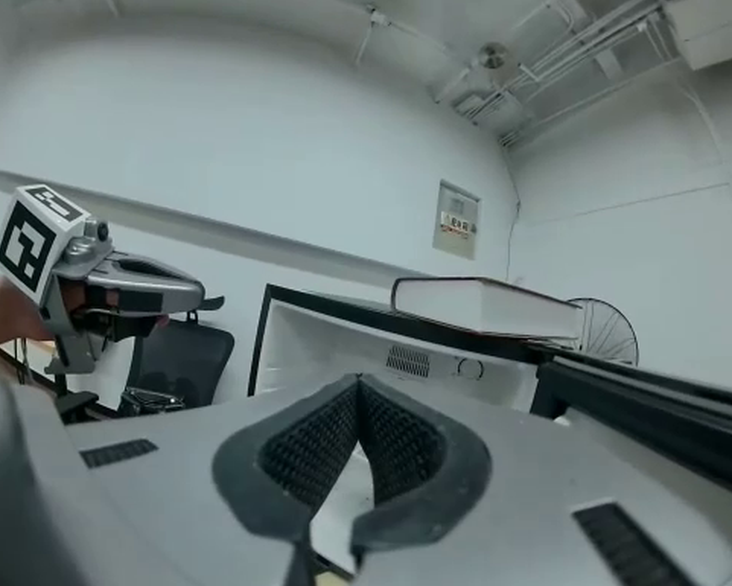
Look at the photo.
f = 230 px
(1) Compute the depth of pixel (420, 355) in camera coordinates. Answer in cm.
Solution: 44.6 cm
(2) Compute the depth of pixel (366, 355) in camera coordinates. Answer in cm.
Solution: 50.2 cm
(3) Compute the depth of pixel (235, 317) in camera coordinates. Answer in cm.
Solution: 120.4 cm
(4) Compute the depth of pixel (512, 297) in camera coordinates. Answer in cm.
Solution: 18.6 cm
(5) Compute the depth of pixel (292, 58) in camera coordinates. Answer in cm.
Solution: 103.9 cm
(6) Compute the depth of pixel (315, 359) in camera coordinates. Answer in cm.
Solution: 48.0 cm
